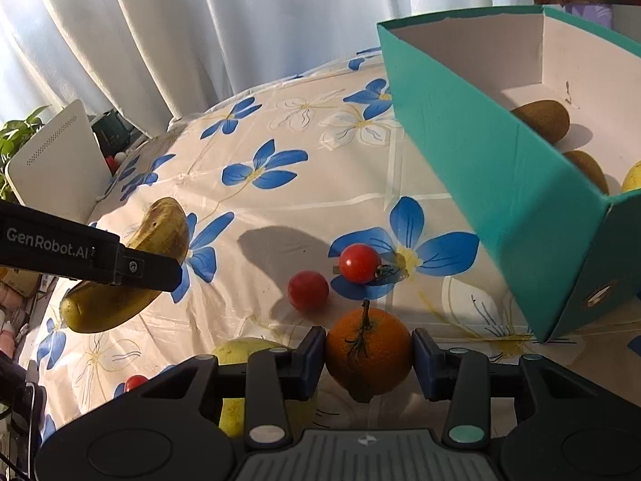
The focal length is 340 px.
Is the yellow fruit at x=91, y=308 positioned on the right or on the left of the tomato at x=308, y=289, as seen in the image?
A) right
B) left
B
With the tomato at x=308, y=289 as reference, choose right or left: where is the teal box at x=573, y=250 in the image?
A) left
B) right
B
Judging by depth from the camera, is the tomato at x=308, y=289 closer or farther than the yellow fruit at x=91, y=308?
A) farther
B) closer
A
